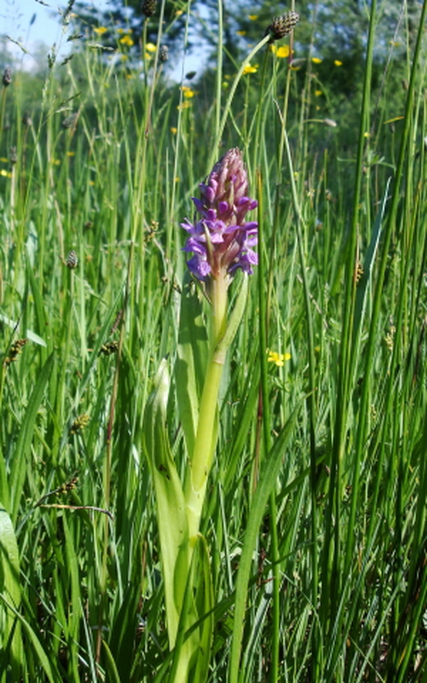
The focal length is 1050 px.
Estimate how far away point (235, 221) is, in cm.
53.5
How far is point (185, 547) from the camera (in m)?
0.52
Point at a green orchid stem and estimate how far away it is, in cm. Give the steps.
Location: (208, 414)
Edge pixels: (191, 551), (225, 278)
Apparent size = √((225 - 191)² + (551 - 278)²) = 275 px
Physical size ≈ 13.7 cm
Distance from the camera = focal length · physical size / apparent size = 1050 · 13.7 / 275 = 52.3 cm
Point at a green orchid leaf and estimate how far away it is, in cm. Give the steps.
Location: (165, 498)
Edge pixels: (162, 362), (174, 643)
Apparent size = √((174 - 162)² + (643 - 362)²) = 281 px
Physical size ≈ 13.8 cm
Distance from the camera = focal length · physical size / apparent size = 1050 · 13.8 / 281 = 51.6 cm
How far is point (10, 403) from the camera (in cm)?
74.6
